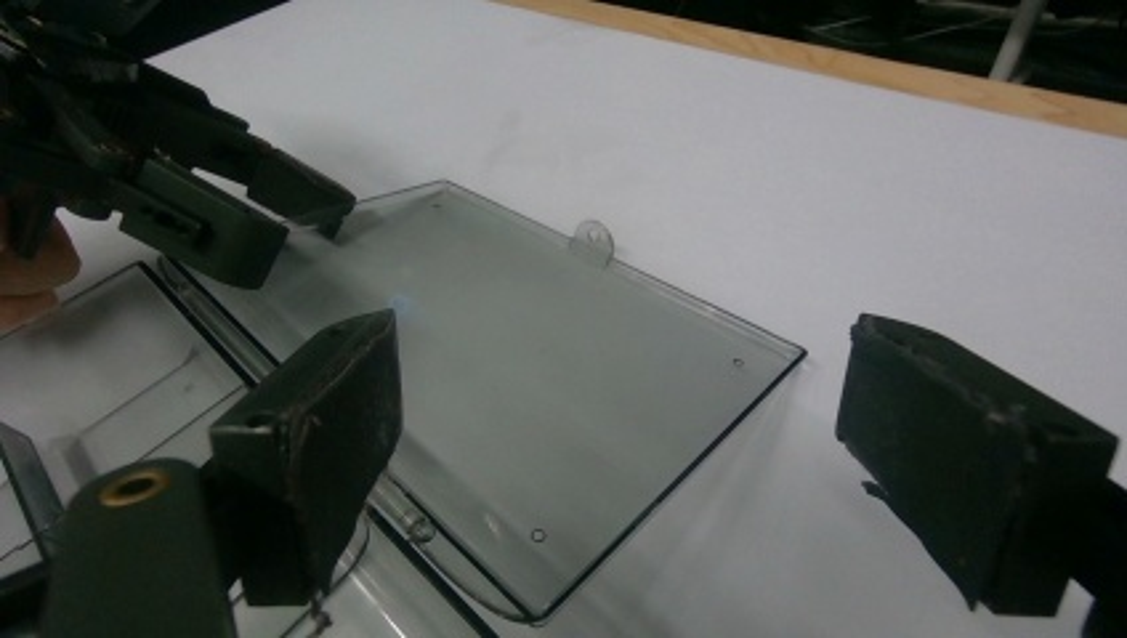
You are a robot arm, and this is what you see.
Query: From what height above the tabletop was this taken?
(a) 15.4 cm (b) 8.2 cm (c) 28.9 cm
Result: a
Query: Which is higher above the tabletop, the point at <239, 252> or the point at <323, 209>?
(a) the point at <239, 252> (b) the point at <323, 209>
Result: a
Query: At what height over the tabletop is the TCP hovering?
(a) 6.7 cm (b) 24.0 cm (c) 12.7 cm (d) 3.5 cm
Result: a
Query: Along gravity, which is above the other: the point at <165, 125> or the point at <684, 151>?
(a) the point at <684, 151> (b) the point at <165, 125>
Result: b
